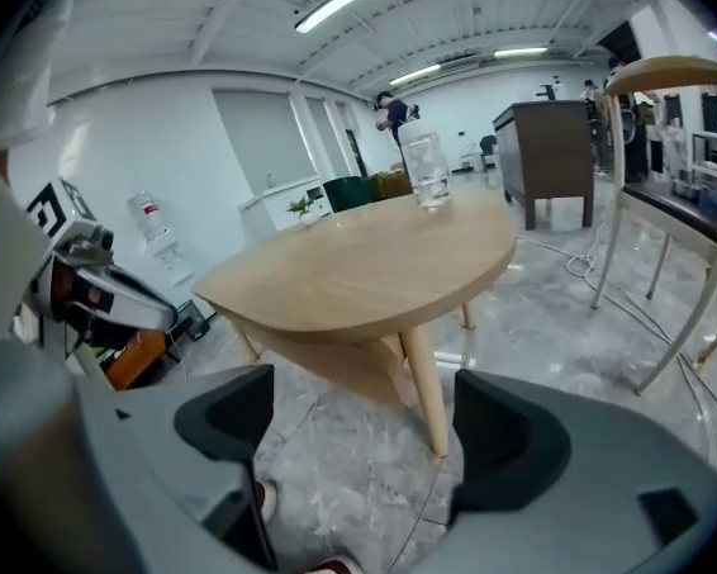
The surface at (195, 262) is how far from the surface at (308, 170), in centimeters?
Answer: 235.8 centimeters.
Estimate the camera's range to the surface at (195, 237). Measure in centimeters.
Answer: 156.4 centimeters.
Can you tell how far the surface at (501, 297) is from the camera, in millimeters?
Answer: 648 millimeters.
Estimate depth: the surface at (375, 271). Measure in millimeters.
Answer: 174 millimeters.
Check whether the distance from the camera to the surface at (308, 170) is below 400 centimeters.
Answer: Yes.
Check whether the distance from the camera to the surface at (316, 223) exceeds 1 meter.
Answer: No.
